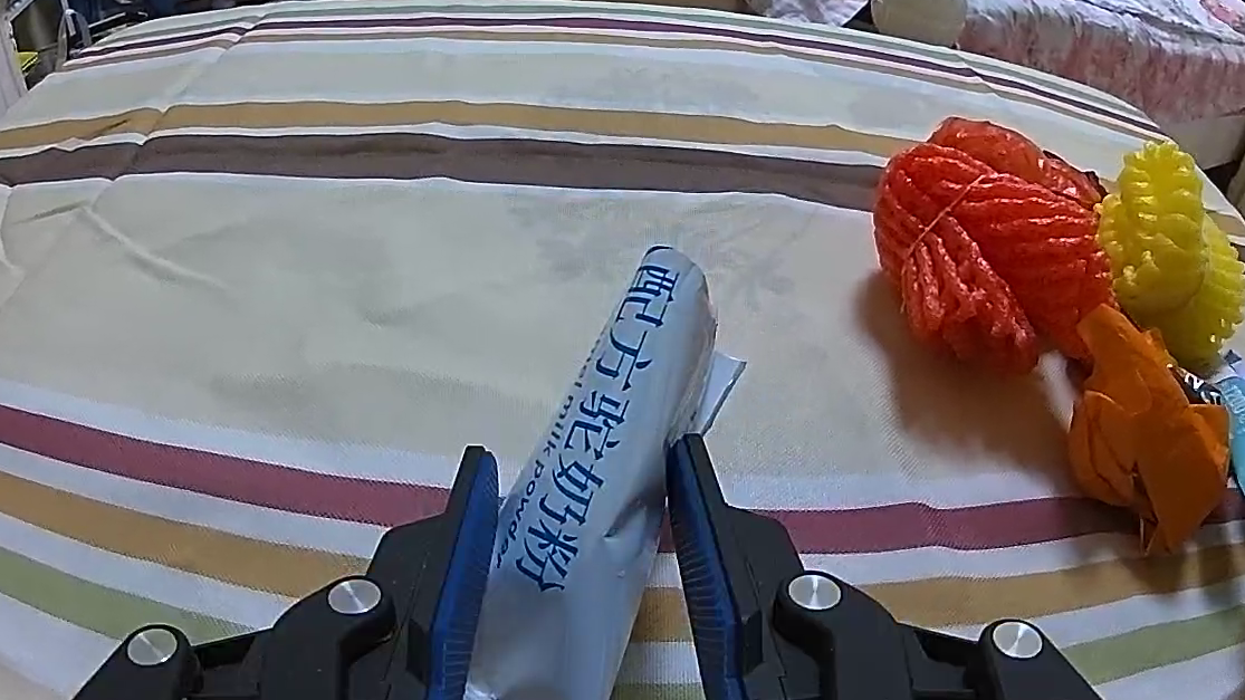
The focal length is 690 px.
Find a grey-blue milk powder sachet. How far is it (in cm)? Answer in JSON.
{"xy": [606, 473], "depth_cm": 10.7}
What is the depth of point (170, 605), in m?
0.119
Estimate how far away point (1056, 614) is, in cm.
12.2
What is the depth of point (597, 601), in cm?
10.0
